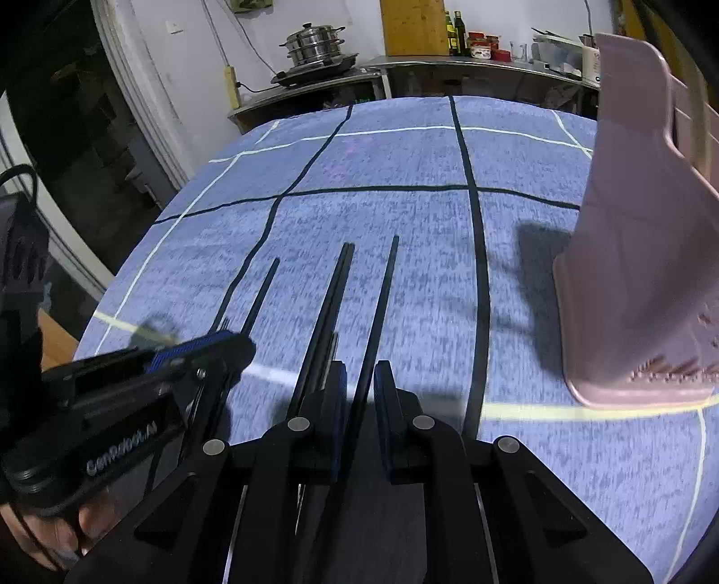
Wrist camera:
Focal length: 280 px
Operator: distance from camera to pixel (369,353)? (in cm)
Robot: Around 13.2 cm.
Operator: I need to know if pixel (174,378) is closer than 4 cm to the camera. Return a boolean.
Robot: false
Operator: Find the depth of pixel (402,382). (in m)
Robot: The camera is 0.120 m from pixel (402,382).
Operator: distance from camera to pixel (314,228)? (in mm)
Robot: Its depth is about 199 mm.
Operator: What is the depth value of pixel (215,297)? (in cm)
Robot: Estimated at 18.2 cm.
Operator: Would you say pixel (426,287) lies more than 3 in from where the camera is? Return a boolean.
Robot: true
